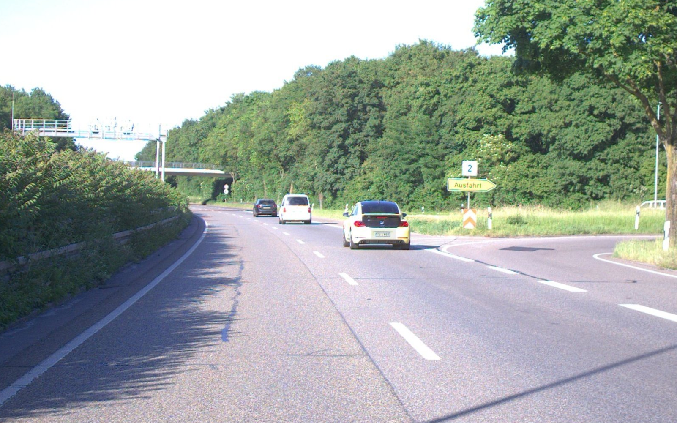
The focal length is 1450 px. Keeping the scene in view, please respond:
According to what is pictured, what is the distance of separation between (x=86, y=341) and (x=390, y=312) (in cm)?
561

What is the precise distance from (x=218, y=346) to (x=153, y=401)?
403cm

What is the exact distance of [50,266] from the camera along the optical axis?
1950 cm

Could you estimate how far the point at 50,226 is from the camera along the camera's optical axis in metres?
20.8

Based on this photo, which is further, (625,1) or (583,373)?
(625,1)

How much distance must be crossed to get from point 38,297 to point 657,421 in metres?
9.55

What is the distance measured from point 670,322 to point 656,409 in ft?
26.7

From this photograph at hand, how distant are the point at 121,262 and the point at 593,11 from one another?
20.2 m

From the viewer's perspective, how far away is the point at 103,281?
24.2 m

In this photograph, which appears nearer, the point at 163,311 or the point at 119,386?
the point at 119,386

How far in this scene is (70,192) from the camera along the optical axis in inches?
855

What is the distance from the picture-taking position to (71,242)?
71.5 feet

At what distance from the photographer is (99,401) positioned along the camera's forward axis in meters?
11.0

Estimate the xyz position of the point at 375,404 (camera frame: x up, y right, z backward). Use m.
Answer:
(-1.45, 0.28, -10.94)

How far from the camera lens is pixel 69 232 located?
21572mm

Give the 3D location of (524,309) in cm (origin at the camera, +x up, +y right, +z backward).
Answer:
(-138, 266, -2071)

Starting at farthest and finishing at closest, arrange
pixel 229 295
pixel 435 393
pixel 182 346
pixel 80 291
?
1. pixel 229 295
2. pixel 80 291
3. pixel 182 346
4. pixel 435 393

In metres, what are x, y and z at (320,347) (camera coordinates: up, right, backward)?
(-1.42, -0.19, -15.23)

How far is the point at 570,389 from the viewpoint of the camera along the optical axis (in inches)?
473

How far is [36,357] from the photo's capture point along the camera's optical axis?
45.9ft

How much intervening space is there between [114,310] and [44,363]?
20.9 feet

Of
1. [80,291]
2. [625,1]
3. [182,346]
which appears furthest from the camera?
[625,1]

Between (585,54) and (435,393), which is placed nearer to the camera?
(435,393)
